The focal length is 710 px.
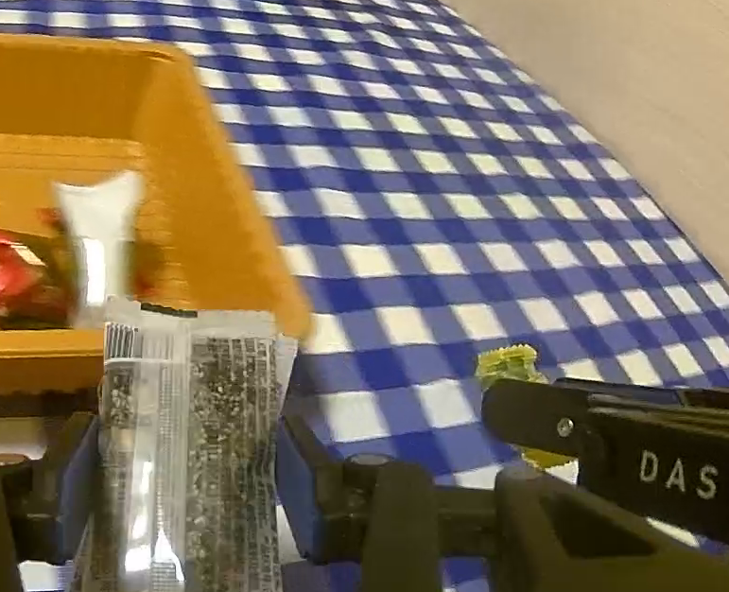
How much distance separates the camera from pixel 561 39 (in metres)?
0.740

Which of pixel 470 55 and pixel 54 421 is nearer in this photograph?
pixel 54 421

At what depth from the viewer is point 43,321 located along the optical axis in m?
0.305

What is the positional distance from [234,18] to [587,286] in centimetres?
42.5

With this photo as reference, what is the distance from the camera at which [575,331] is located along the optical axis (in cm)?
46.6

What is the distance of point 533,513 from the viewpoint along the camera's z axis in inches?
3.49

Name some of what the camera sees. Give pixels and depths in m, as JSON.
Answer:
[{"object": "white packet", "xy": [101, 236], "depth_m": 0.328}, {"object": "blue-and-white checked tablecloth", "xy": [446, 189], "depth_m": 0.541}]

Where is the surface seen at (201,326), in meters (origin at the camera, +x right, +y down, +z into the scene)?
(-0.038, 0.007, 0.162)

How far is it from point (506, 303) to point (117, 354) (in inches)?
13.60

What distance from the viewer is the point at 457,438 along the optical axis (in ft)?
1.192

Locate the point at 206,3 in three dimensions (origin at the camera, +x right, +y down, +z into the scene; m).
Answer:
(-0.153, -0.302, 0.669)

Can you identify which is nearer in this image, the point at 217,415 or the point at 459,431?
the point at 217,415

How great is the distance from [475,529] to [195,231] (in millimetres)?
317

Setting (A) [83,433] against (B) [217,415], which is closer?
(A) [83,433]

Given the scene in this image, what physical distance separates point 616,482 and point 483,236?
0.371m

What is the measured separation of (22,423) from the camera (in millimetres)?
281

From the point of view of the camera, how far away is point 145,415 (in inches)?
5.65

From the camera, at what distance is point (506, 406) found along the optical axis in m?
0.211
